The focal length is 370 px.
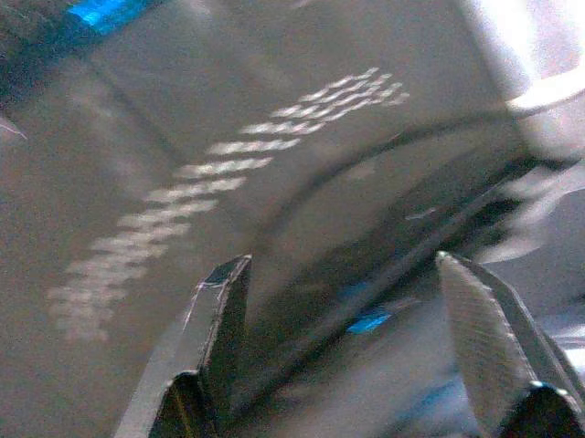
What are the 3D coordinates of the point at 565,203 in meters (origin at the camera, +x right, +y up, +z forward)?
(0.181, 0.010, 0.246)

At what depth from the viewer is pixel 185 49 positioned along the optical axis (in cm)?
21.3

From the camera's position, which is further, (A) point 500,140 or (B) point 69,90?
(A) point 500,140

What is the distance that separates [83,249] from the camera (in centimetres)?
22.0

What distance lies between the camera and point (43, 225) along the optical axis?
21.1 centimetres

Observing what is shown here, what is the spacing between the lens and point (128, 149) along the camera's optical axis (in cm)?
21.6

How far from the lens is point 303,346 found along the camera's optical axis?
0.885 feet

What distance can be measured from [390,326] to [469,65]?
0.20 m

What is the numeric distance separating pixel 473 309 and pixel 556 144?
0.25 metres

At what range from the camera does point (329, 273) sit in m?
0.27

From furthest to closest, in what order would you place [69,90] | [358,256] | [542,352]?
[358,256]
[69,90]
[542,352]

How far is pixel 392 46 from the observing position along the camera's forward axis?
24.6 centimetres

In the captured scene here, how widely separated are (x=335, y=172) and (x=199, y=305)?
18.9 cm

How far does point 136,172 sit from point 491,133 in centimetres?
25.0

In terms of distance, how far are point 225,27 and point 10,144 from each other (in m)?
0.14

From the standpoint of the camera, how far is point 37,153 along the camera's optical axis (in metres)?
0.20

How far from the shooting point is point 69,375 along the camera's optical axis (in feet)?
0.76

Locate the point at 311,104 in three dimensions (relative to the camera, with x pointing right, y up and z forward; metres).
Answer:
(0.010, 0.075, 0.241)

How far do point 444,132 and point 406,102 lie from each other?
3.8cm

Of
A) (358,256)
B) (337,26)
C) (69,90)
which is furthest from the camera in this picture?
(358,256)

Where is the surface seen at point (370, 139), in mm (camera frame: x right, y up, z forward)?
(52, 56, 257)

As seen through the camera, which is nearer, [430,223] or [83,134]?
[83,134]

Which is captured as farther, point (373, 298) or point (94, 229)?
point (373, 298)
